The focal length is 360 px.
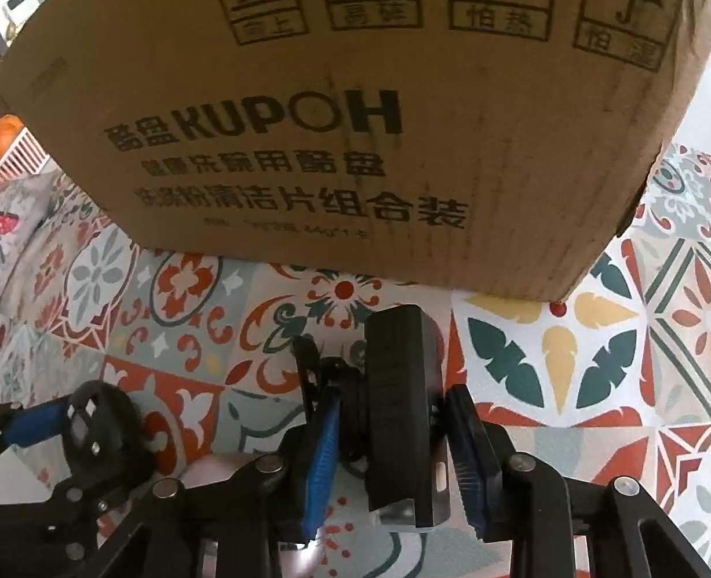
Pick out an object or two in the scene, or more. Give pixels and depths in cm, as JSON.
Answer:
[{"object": "brown cardboard box", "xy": [330, 97], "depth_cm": 6.8}]

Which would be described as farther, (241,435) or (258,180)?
(241,435)

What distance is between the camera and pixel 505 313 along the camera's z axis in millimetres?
133

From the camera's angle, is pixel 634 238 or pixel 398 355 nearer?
pixel 398 355

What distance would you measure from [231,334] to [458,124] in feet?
0.420

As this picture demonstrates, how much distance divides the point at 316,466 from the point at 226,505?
2.3 centimetres

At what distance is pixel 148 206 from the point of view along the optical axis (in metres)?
0.138

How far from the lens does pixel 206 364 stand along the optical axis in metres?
0.149

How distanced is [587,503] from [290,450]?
0.240ft

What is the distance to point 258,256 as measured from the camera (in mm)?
159

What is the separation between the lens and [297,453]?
0.080m

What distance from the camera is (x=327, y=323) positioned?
0.146m

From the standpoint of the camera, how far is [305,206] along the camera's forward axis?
11.1 centimetres

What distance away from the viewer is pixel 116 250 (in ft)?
0.667

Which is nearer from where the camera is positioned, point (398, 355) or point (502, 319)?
point (398, 355)

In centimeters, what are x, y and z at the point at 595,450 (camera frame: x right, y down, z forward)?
(8.7, 5.9, 10.0)

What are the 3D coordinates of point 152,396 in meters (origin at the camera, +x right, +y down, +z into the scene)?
(-0.100, 0.050, 0.147)

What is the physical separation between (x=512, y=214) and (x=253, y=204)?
0.083 meters
